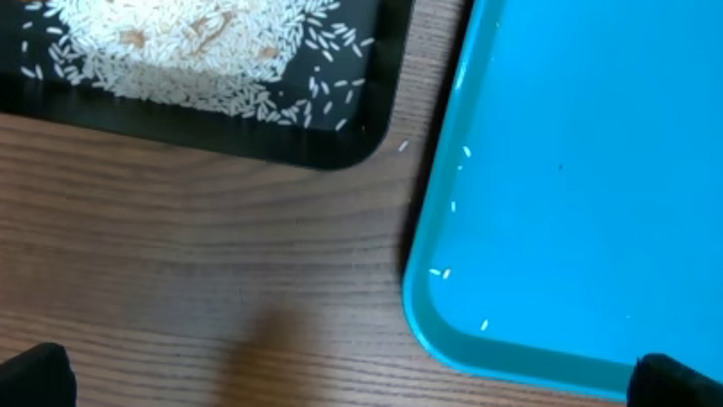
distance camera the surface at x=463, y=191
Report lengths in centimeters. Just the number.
28.9
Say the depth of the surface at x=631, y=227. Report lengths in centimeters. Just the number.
30.0
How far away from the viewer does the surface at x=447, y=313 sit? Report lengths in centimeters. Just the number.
30.9
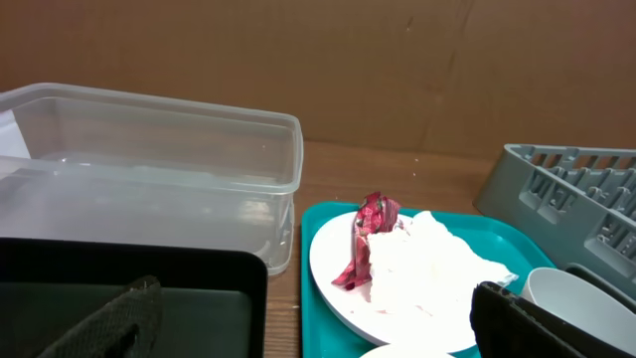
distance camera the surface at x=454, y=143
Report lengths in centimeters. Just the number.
66.7
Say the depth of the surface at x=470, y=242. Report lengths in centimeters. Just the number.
41.3
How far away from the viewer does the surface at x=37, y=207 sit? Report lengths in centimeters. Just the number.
27.7
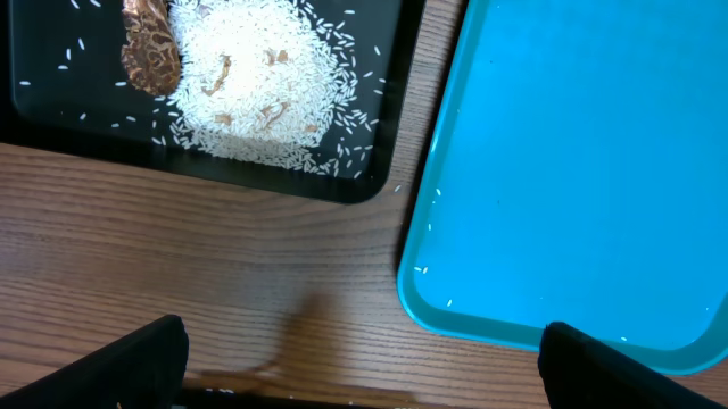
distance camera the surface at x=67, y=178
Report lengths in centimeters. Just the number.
26.8
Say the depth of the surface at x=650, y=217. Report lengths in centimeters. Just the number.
29.4
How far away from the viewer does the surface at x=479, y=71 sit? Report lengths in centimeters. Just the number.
26.0
